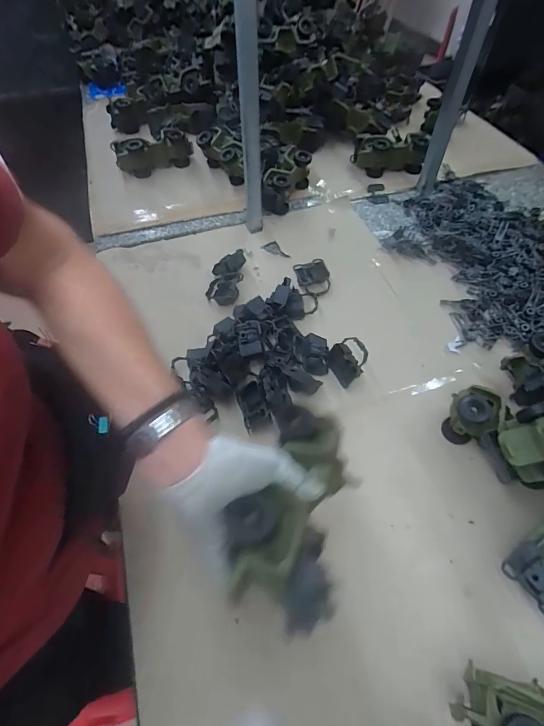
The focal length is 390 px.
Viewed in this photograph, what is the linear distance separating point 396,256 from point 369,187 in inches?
10.64

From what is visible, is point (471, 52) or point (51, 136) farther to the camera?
point (51, 136)

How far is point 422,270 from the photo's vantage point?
2.713 feet

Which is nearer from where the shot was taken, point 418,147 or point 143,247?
point 143,247

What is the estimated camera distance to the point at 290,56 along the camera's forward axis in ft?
3.236

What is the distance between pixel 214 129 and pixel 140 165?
0.211m

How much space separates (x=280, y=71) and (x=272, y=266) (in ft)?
1.804

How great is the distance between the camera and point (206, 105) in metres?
1.068

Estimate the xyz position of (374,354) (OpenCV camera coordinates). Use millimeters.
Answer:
(181, -14, 678)

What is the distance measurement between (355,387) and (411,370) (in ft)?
0.357

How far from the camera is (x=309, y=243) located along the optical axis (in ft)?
2.865

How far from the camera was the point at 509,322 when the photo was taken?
70.8cm

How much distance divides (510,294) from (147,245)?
771 millimetres

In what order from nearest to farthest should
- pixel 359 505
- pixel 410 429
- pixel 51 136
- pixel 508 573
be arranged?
pixel 508 573 < pixel 359 505 < pixel 410 429 < pixel 51 136

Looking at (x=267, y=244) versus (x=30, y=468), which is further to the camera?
(x=267, y=244)

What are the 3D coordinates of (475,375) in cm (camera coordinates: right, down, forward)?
(35.1, 2.2, 66.4)

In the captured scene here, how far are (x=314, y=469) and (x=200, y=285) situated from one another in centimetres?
57.7

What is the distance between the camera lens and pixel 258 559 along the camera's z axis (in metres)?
0.303

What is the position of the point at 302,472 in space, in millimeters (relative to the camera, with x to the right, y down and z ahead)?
(27, 98, 346)

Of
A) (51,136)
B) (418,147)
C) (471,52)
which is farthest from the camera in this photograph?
(51,136)

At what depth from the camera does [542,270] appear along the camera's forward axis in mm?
767

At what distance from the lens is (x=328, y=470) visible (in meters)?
0.368

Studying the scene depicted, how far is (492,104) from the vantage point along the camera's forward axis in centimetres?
220.4
